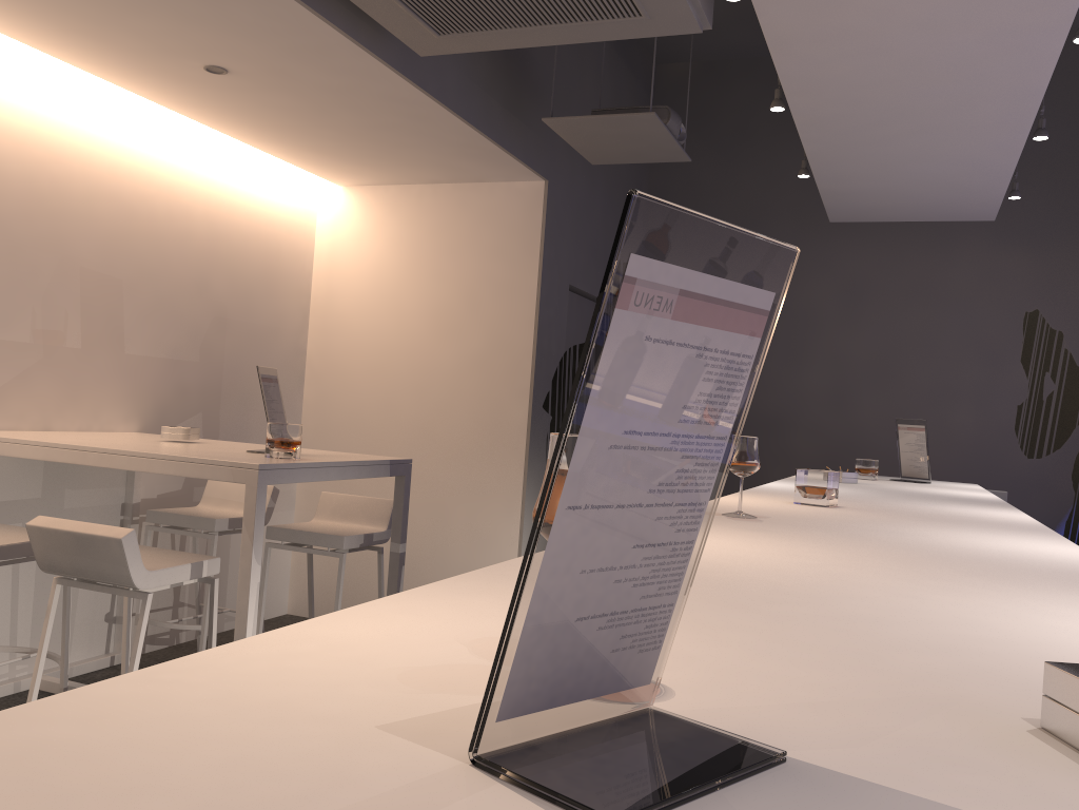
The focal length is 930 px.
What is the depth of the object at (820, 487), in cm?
281.8
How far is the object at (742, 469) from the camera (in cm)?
226.9
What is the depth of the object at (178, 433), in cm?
394.4
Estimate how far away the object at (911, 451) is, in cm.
494.7
